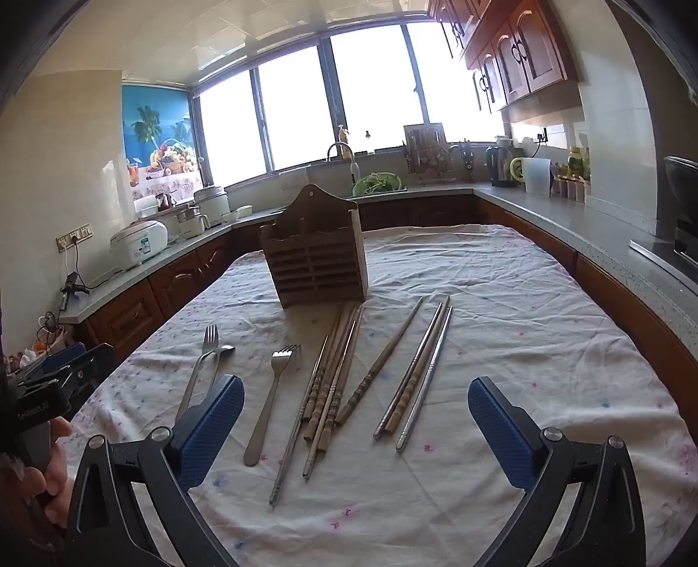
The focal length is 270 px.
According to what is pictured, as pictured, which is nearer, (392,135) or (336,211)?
(336,211)

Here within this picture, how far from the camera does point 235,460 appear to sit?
186 millimetres

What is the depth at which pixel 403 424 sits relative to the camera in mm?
203

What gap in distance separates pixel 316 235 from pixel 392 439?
0.285 m

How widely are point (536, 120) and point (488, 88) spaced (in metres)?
0.356

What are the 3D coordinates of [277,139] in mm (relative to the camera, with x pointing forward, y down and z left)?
(1922, -1353, 657)

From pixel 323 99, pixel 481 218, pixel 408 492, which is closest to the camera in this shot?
pixel 408 492

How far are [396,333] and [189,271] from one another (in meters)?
1.270

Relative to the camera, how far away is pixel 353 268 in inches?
15.44

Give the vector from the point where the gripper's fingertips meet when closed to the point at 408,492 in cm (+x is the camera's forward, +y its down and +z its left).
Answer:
(1.8, 9.6, -3.6)

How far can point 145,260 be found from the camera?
1.131 m

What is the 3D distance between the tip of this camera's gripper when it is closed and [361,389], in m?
0.126

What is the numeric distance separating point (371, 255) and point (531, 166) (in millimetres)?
811

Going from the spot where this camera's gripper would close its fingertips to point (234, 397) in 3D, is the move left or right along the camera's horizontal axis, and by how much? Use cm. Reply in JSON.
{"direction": "left", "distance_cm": 5.0}

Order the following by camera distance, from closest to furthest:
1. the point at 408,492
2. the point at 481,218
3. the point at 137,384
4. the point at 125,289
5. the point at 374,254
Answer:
the point at 408,492
the point at 137,384
the point at 374,254
the point at 125,289
the point at 481,218

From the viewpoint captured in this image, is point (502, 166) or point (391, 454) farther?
point (502, 166)

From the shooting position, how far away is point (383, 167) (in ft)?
5.629

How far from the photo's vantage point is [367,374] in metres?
0.263

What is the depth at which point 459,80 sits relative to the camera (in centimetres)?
142.6

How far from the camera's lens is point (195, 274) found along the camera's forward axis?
123.1cm

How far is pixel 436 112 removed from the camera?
1.604m

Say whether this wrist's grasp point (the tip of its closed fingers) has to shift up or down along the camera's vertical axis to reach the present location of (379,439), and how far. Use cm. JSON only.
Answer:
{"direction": "down", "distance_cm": 7.6}

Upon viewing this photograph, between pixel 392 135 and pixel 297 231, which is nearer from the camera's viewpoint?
pixel 297 231

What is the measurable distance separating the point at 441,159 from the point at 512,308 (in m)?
1.489

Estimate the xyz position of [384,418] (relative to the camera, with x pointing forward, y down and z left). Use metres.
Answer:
(0.210, 0.101, -0.025)

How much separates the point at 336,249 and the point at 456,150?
4.995 feet

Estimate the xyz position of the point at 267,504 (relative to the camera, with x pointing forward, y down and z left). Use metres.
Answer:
(0.148, 0.152, 0.065)
